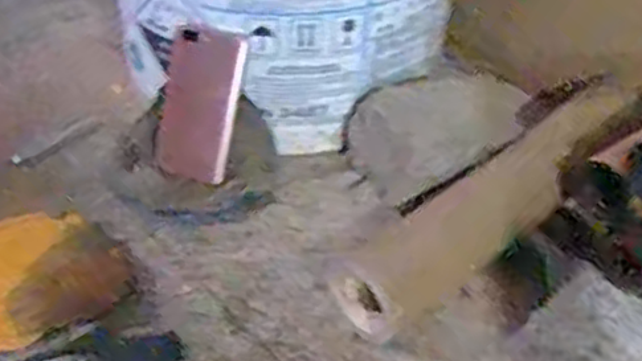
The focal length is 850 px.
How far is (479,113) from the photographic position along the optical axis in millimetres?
797

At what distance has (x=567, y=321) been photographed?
0.689 m

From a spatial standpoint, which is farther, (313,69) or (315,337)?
(313,69)

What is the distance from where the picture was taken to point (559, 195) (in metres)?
0.739

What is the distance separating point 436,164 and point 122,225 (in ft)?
0.941

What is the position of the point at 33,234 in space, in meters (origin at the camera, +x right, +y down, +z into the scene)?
(-0.245, 0.046, 0.706)

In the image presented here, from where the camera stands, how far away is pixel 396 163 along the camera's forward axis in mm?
790

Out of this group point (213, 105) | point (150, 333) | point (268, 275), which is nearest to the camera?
point (150, 333)

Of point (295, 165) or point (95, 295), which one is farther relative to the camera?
point (295, 165)

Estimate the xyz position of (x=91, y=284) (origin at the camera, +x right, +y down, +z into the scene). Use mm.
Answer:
(-189, 86, 684)

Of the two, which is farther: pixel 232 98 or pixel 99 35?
pixel 99 35

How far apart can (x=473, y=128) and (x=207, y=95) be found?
25.0cm

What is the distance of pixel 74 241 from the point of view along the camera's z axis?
0.711m

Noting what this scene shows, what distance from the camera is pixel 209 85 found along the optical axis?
32.00 inches

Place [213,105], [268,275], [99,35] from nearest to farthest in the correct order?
[268,275], [213,105], [99,35]

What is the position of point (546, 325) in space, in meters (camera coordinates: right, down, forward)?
(0.179, 0.117, 0.691)

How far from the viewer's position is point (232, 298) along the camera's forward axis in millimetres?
703

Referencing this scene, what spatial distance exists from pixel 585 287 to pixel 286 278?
24.5 cm

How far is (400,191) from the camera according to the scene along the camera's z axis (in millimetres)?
775

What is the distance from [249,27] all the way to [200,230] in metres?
0.190

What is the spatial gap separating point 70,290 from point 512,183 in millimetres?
389

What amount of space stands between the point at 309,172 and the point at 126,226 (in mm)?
187

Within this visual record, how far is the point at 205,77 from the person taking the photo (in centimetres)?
81.3
